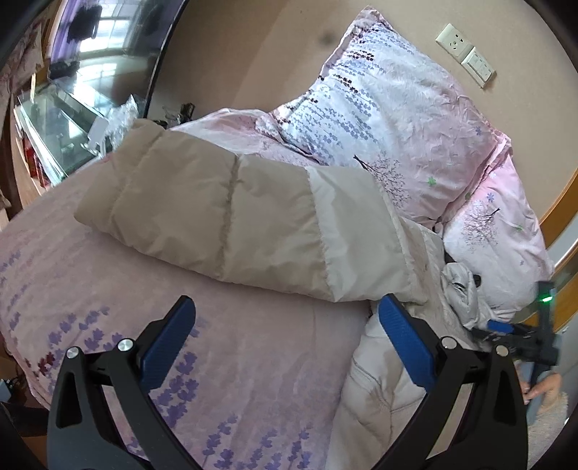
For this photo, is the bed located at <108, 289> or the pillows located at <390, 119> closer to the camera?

Going with the bed.

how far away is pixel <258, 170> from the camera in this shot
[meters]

That's 0.240 meters.

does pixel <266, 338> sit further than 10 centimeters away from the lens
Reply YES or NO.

YES.

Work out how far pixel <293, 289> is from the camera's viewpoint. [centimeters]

Roughly 17.5 centimeters from the viewpoint.

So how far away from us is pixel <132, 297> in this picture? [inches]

Depth: 4.8 inches.

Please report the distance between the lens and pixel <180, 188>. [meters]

It's 0.167 meters away.

